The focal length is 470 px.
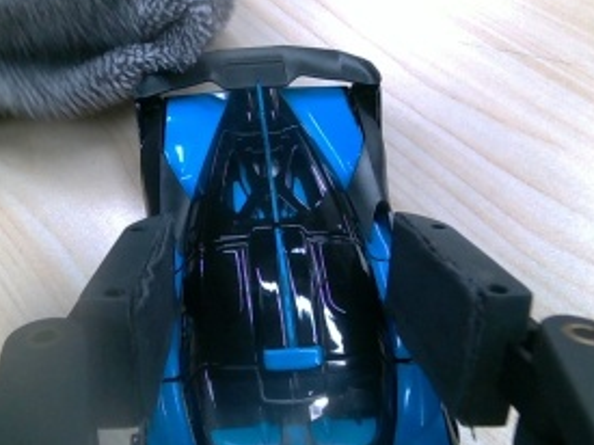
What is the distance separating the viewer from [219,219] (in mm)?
94

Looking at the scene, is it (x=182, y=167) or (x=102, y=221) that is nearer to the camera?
(x=182, y=167)

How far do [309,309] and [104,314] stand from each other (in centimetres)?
3.6

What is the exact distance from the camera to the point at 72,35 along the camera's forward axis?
5.27 inches

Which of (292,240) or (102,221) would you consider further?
(102,221)

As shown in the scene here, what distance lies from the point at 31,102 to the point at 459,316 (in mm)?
134

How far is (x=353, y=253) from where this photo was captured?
0.092 meters

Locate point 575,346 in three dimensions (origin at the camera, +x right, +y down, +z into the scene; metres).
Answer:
(0.036, 0.016, 0.065)

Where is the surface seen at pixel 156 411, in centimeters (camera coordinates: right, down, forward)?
(-2.5, 3.4, 8.1)

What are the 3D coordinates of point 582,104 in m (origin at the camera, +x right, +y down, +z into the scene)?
(0.101, -0.042, 0.180)

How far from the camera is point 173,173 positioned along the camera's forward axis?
10.3 cm

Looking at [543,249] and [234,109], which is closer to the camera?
[234,109]

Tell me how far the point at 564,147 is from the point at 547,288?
0.178ft

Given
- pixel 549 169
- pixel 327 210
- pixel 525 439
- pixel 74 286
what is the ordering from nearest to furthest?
pixel 525 439, pixel 327 210, pixel 74 286, pixel 549 169

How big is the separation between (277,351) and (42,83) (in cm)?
11.4

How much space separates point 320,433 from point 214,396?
19mm

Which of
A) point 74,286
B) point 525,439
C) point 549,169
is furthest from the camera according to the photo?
point 549,169

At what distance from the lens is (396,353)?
0.089 meters

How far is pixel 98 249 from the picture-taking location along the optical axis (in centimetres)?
13.6

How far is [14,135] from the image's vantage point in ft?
0.505

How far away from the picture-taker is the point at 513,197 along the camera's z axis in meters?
0.158

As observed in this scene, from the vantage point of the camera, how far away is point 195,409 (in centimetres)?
8.1
